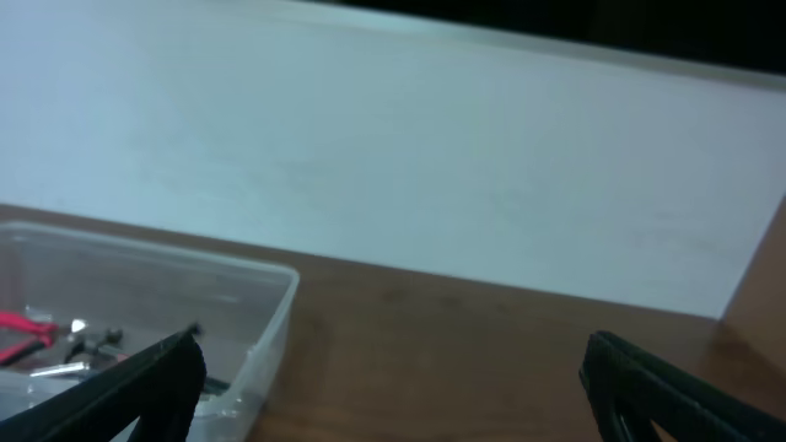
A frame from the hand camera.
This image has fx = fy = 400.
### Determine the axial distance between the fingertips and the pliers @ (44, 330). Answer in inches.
8.8 in ahead.

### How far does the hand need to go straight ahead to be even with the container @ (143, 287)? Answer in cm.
Looks like 28.7 cm.

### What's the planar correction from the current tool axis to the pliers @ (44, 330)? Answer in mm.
You'd move 330 mm left and 182 mm down.

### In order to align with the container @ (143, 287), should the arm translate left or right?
Left for the container @ (143, 287).

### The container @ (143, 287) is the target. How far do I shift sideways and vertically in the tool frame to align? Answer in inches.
Go 10.6 in left and 6.9 in down.

